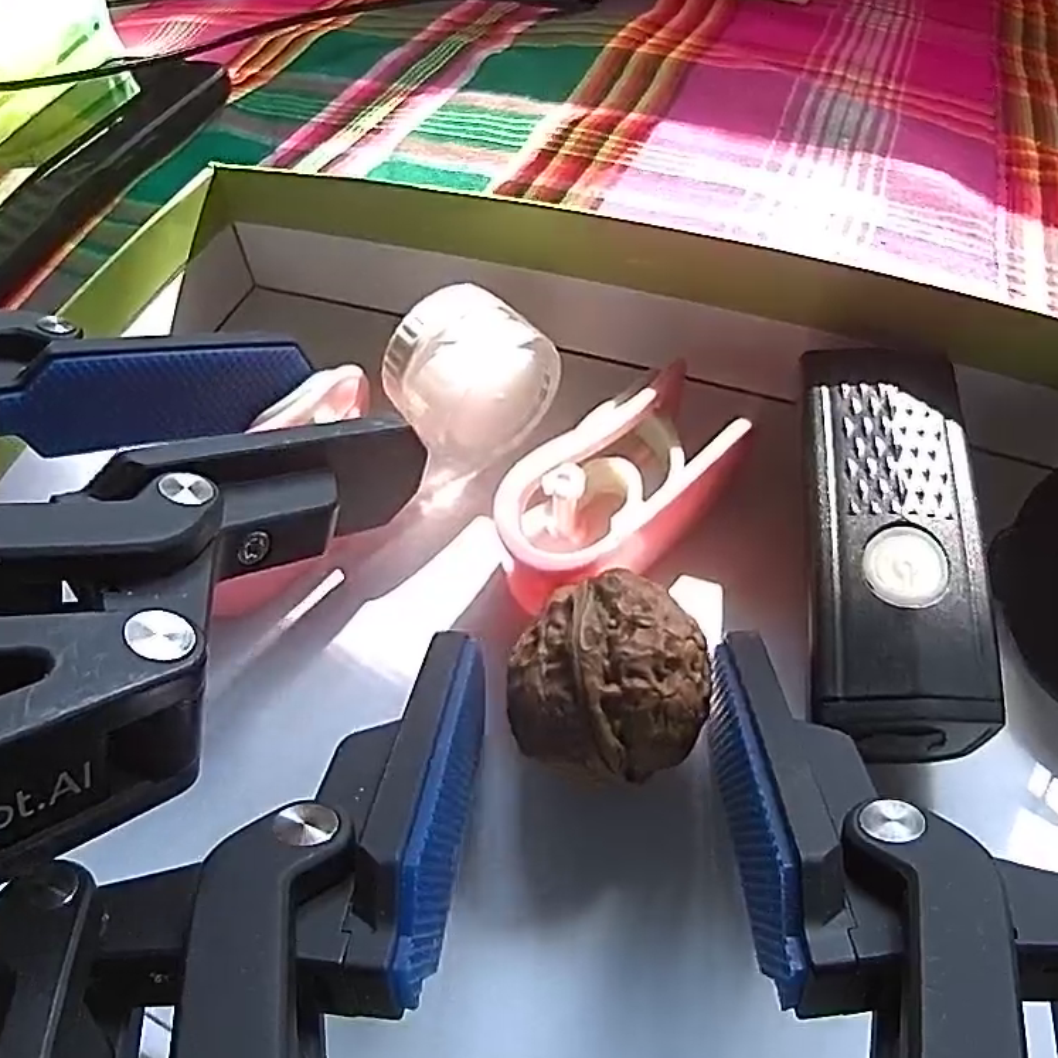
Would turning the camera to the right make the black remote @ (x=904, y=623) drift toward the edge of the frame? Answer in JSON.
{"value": "no"}
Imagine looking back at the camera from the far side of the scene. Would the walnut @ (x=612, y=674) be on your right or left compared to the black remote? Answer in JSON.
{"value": "right"}
